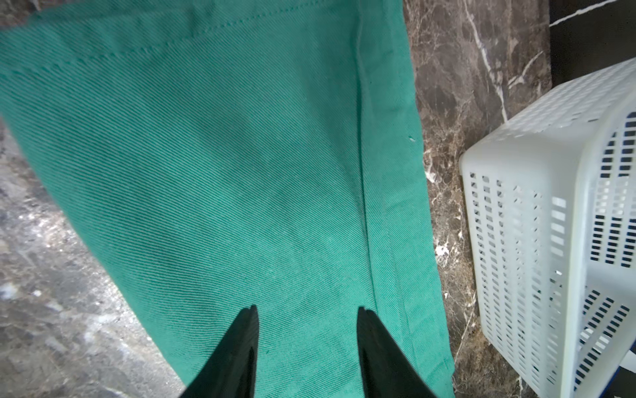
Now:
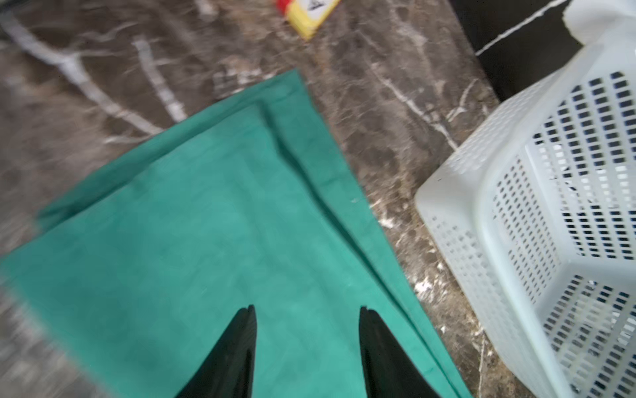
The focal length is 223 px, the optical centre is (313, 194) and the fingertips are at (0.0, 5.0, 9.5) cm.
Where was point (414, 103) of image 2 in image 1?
[487, 54]
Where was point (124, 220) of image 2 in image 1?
[168, 61]
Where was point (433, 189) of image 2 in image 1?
[491, 149]
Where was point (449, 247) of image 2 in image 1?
[477, 216]
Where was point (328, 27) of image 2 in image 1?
out of view
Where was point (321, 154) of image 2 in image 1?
[395, 73]
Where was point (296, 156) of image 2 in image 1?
[368, 65]
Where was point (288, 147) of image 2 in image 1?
[362, 49]
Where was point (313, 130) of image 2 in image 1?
[396, 41]
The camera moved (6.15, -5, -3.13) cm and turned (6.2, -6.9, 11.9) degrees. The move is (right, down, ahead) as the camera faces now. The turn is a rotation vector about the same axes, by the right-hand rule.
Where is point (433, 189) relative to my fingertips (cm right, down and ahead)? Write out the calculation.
Match in image 1: (491, 149)
Lens distortion: small
With the camera's turn undone = (491, 149) rotated by (-6.2, 6.9, -11.9) degrees = (522, 129)
Disparity in x = 522 - 433 = 89 px
Pixels from centre = 522 - 313 = 209 px
Depth = (focal length * move right - pixels from centre * move ahead) / disparity = (223 * 6.15 - 209 * (-3.13)) / 89 = (1371.45 - (-654.17)) / 89 = 2025.62 / 89 = 22.8 cm
Right of the camera = (x - centre x) * depth / focal length = (433 - 313) * 22.8 / 223 = 12.3 cm
Down from the camera = (y - centre y) * depth / focal length = (189 - 194) * 22.8 / 223 = -0.5 cm
From the fingertips = (right, down, depth) - fingertips = (12.3, -0.5, 22.8) - (0.0, 5.0, 9.5) = (12.3, -5.5, 13.3) cm
If I closed now, would that point be between the fingertips? no
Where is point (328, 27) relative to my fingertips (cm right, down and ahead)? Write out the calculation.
Match in image 1: out of view, so can't triangulate
Depth by eye: about 21.6 cm
Right of the camera: about 1.4 cm
Down from the camera: about -15.2 cm
From the fingertips = (right, down, depth) - fingertips = (1.4, -15.2, 21.6) - (0.0, 5.0, 9.5) = (1.4, -20.2, 12.1) cm
If I closed now, would that point be between the fingertips? no
